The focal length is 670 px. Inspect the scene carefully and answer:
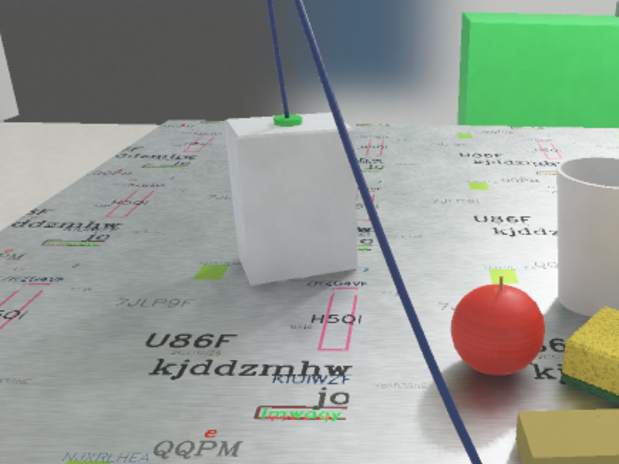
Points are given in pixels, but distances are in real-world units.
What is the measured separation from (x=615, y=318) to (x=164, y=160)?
694 mm

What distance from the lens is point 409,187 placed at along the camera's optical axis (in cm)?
83.1

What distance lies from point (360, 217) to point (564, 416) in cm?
40.5

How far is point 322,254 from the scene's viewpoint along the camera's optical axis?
59.6cm

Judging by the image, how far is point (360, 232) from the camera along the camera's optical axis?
0.697 m

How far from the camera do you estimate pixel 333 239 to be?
594mm

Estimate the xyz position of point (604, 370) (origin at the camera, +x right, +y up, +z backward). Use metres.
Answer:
(0.189, -0.089, -0.401)

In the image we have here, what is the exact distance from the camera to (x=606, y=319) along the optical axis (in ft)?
1.434

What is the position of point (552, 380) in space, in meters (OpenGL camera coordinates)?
(0.165, -0.102, -0.431)

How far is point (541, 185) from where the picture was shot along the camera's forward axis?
32.24 inches

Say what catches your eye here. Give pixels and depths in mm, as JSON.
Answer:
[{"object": "cup", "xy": [605, 229], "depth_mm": 469}, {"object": "block", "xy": [584, 447], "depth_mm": 338}]

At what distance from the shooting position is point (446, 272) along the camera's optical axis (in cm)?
59.8

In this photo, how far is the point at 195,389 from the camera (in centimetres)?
45.4
